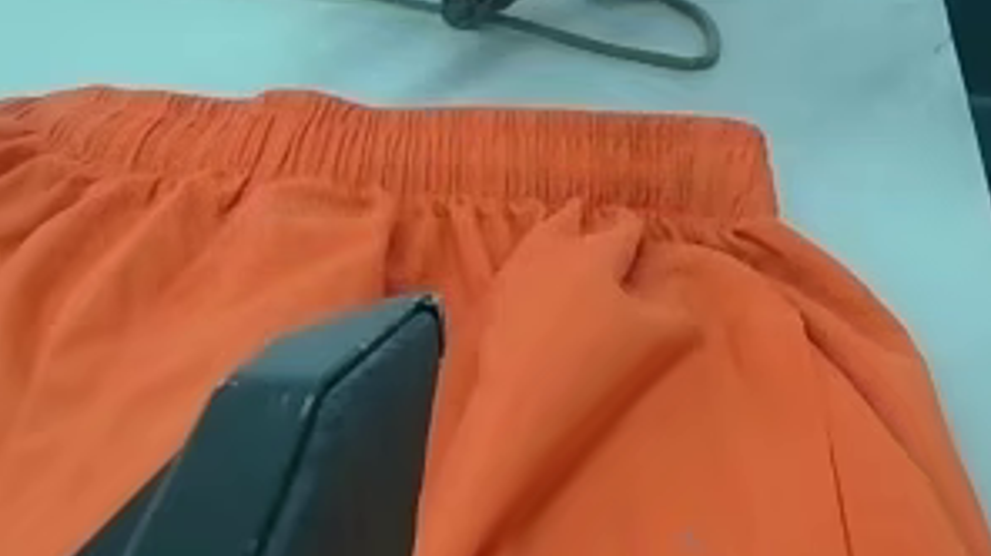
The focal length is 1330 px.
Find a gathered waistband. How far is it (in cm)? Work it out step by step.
Location: (547, 155)
Endpoints: (7, 115), (768, 172)
Span in pixels = sqrt((768 - 7)^2 + (172 - 115)^2) = 763 px
Physical span ≈ 21.0 cm
Distance from the camera = focal length * physical span / span in pixels = 1330 * 21.0 / 763 = 36.6 cm
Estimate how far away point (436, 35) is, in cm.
46.9
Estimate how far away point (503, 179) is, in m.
0.341
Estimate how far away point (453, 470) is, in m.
0.254
